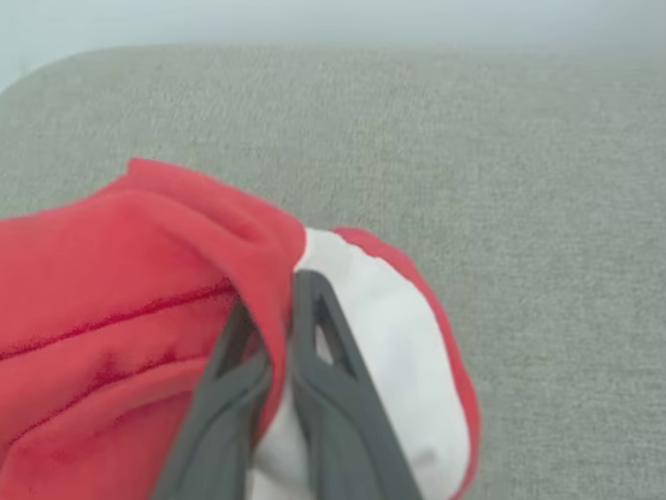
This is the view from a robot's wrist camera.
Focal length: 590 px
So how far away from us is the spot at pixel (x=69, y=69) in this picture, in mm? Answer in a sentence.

The depth is 343 mm.

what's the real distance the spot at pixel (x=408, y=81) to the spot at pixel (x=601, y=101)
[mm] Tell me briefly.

Best guess: 92 mm.

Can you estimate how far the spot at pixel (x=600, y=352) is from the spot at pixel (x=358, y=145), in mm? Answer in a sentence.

It comes to 132 mm.

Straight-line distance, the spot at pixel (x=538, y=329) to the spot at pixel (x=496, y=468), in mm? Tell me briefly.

About 53 mm apart.

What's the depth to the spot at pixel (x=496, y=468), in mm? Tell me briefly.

193 mm.

